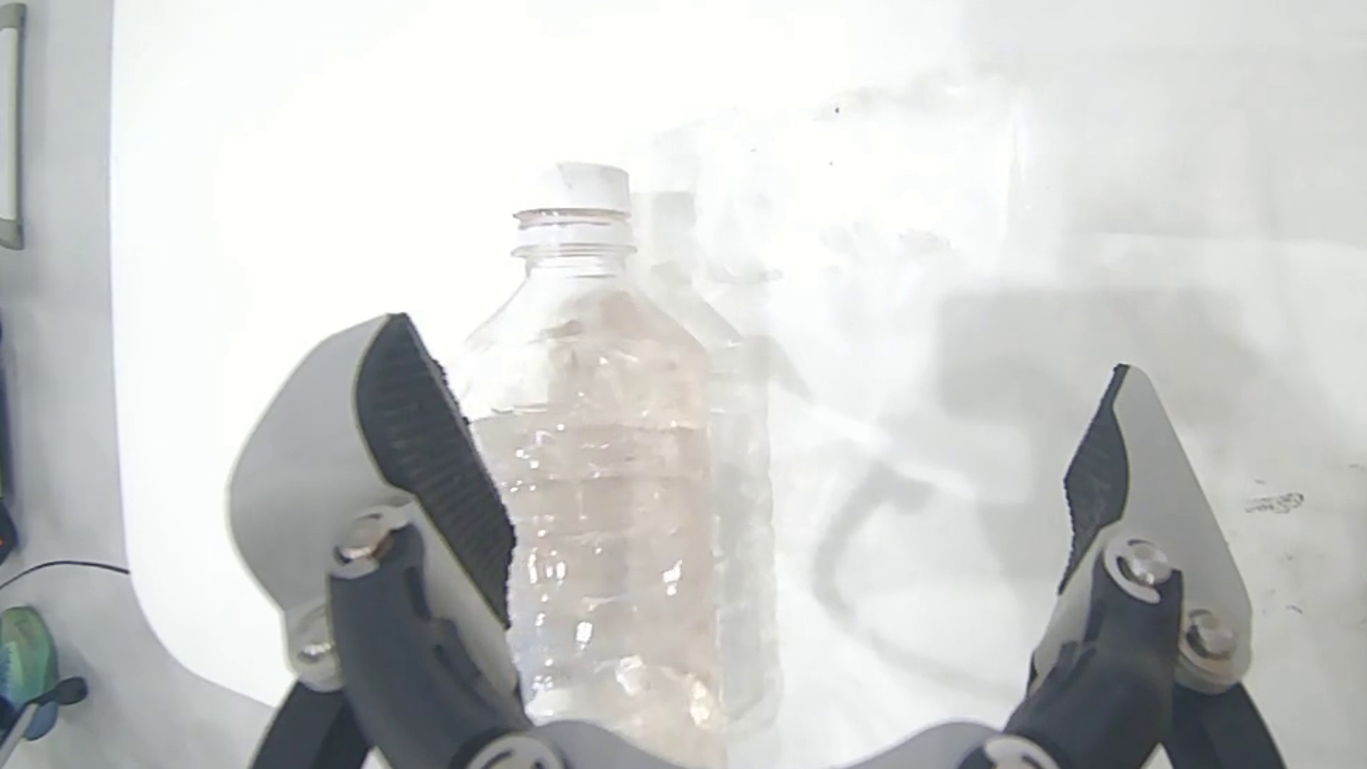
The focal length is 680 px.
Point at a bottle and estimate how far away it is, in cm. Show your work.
Pixel: (665, 217)
Endpoints: (679, 192), (777, 710)
Size in pixels = √((777 - 679)² + (710 - 192)²) = 527 px
Actual size ≈ 16.1 cm
Depth = focal length · actual size / size in pixels = 680 · 16.1 / 527 = 20.8 cm
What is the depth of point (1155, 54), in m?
0.16
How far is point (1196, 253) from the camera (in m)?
0.16
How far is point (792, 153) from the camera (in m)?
0.19
